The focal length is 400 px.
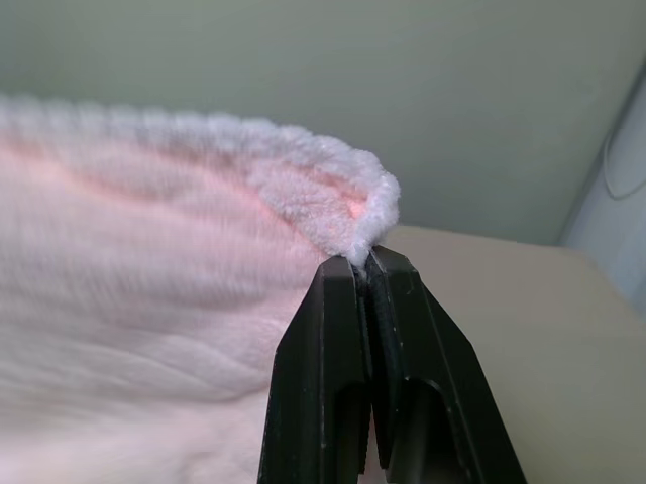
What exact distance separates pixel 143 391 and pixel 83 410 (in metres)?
0.018

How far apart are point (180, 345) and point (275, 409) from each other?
5.7 centimetres

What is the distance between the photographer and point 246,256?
4.22 inches

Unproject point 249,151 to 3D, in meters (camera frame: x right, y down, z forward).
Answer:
(-0.018, -0.024, 0.107)

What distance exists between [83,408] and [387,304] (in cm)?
9.3

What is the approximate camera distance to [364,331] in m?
0.075

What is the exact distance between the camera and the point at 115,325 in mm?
107

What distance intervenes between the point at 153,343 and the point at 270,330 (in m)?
0.033

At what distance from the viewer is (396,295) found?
0.073 metres

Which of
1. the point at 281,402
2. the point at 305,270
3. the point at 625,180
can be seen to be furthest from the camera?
the point at 625,180

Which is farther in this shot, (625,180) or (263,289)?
(625,180)

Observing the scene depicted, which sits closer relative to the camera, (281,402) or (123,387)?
(281,402)

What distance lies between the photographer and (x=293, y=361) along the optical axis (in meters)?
0.066

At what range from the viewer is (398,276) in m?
0.076

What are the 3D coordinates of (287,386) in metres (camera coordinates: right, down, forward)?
(-0.005, 0.023, 0.063)

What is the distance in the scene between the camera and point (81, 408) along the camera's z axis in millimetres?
109

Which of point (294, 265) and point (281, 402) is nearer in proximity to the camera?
point (281, 402)

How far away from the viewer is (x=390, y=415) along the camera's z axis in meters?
0.065

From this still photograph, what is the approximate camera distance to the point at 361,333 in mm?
72

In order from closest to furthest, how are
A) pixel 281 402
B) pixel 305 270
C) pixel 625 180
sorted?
pixel 281 402, pixel 305 270, pixel 625 180

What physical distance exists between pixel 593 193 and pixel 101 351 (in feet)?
2.921

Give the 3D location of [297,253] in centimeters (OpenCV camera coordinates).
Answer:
(-0.5, 0.3, 10.5)
